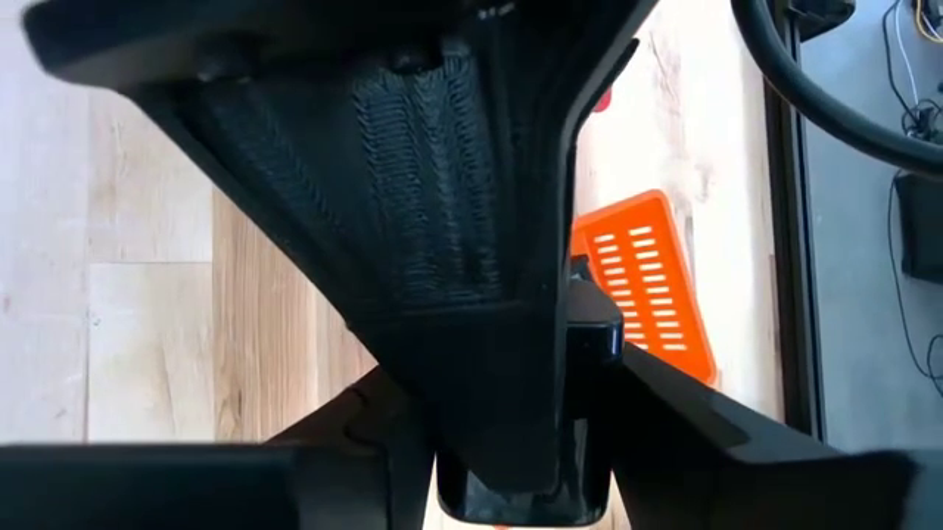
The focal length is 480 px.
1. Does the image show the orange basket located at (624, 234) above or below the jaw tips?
above
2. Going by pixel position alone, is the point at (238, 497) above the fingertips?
no
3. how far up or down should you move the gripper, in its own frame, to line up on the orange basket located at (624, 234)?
down: 24 millimeters
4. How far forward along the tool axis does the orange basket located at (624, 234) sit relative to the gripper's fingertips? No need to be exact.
172 millimeters
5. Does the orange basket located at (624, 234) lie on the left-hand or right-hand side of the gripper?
right
